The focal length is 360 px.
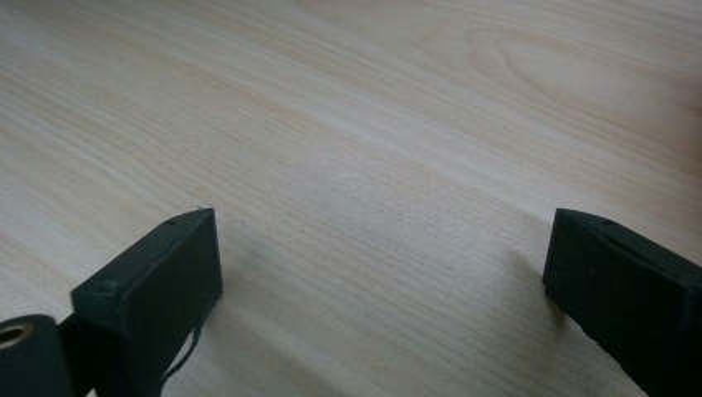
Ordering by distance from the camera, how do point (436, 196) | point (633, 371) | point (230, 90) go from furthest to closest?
point (230, 90), point (436, 196), point (633, 371)

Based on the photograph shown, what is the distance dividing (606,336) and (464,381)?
34 millimetres

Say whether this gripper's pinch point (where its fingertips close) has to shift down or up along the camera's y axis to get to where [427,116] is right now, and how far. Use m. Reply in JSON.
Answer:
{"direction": "up", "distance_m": 0.035}

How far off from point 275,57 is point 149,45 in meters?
0.053

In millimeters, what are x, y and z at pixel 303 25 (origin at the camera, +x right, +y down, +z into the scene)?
(-20, -72, 150)

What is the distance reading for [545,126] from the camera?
12.5 cm

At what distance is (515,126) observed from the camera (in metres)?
0.125

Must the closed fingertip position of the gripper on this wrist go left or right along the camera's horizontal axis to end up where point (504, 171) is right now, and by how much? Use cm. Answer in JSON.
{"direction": "right", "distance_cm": 4.1}

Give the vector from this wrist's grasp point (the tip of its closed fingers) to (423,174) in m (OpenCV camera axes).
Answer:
(0.015, -0.014, 0.004)

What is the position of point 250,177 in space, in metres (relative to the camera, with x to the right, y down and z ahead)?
(-0.032, -0.007, 0.117)

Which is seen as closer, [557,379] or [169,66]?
[557,379]

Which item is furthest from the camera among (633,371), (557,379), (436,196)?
(436,196)

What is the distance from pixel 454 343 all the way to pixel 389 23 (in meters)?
0.125

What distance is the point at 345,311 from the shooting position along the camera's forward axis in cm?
9.7

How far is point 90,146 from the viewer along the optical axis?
12.3 centimetres

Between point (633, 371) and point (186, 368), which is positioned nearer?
point (633, 371)

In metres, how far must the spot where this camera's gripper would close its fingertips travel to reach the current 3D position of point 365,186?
0.011

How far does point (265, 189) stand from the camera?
0.375ft

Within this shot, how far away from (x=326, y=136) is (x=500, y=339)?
0.081 metres

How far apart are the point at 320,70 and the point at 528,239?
9.5 cm

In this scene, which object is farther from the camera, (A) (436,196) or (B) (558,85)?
(B) (558,85)

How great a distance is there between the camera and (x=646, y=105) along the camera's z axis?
5.11 inches

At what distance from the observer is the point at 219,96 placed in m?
0.132

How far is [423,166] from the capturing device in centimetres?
11.8

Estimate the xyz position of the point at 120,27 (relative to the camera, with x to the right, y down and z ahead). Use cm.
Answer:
(-9.7, -7.2, 15.1)

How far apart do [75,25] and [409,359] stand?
0.185 m

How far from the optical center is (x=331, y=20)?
0.152m
